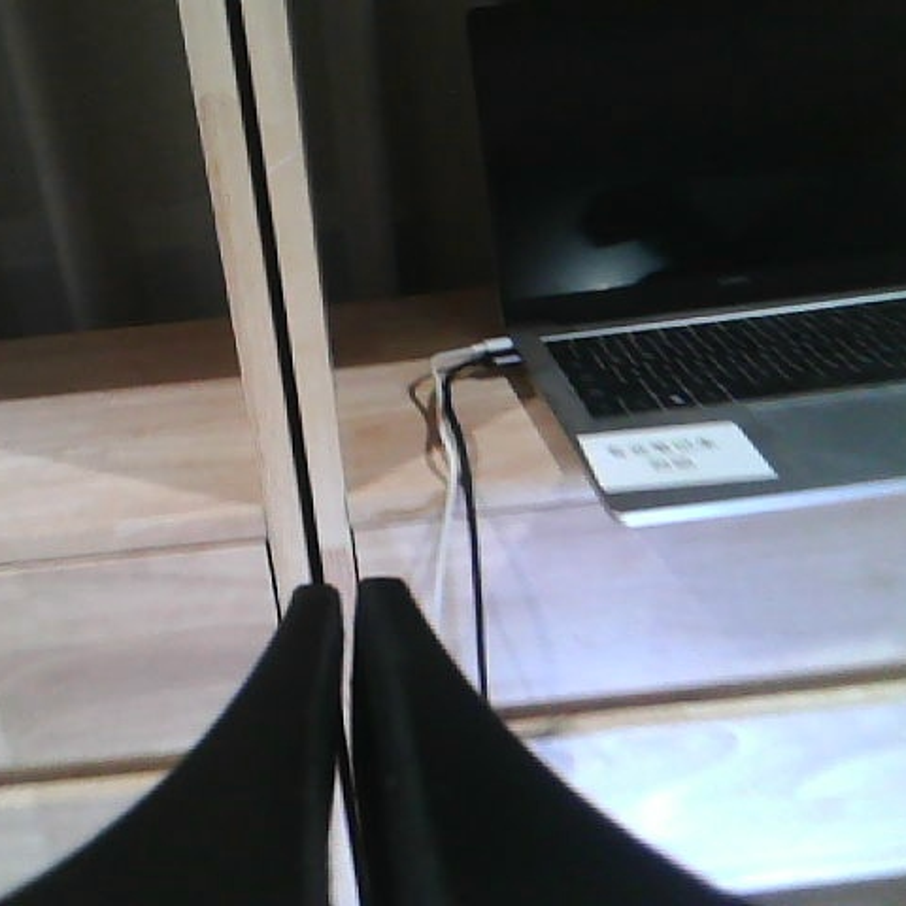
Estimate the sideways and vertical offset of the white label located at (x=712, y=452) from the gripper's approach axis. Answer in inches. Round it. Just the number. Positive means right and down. (+7, +4)
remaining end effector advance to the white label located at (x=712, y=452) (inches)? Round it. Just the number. 12
